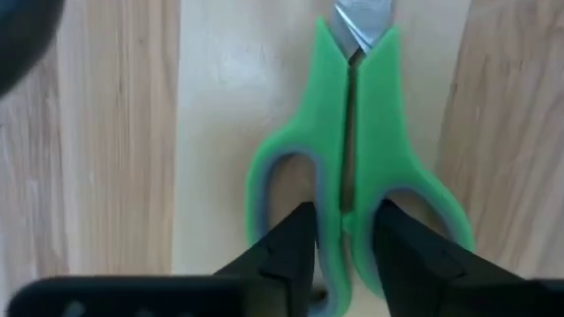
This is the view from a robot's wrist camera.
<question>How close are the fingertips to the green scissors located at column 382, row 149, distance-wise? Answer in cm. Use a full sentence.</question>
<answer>The distance from the fingertips to the green scissors located at column 382, row 149 is 2.9 centimeters.</answer>
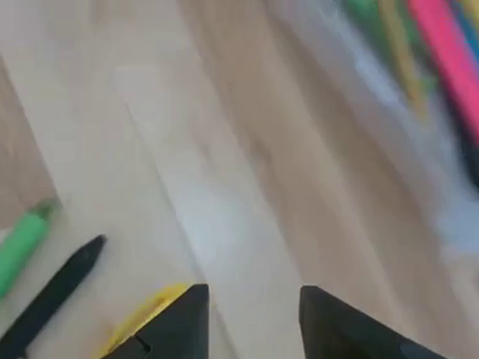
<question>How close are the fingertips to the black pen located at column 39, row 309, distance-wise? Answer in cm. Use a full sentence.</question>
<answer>The distance from the fingertips to the black pen located at column 39, row 309 is 8.9 centimeters.</answer>
